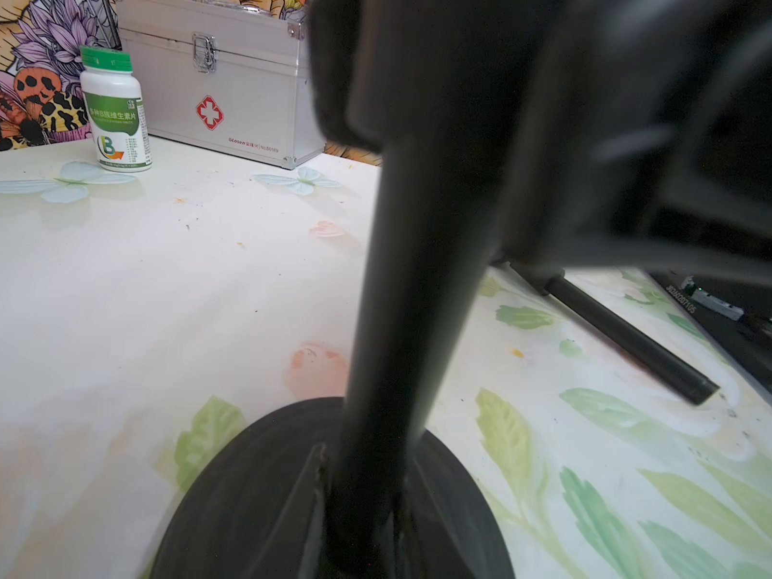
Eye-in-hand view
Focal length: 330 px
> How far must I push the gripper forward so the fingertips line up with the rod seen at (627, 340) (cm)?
12.6
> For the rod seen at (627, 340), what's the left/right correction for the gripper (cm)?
right 18.9
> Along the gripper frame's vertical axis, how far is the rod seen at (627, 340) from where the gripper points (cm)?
down 5.3
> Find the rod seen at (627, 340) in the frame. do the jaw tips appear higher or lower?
lower
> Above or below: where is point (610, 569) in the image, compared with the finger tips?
below
